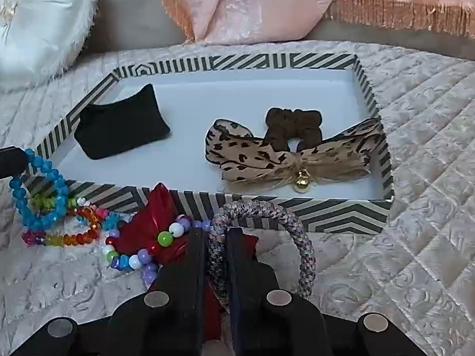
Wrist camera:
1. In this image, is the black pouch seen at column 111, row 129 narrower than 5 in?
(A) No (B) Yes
B
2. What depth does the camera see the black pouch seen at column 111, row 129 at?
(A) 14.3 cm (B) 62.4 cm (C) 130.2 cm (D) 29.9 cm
D
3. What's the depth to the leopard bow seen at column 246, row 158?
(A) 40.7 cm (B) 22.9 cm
B
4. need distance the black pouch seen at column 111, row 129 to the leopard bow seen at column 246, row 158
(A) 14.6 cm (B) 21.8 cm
A
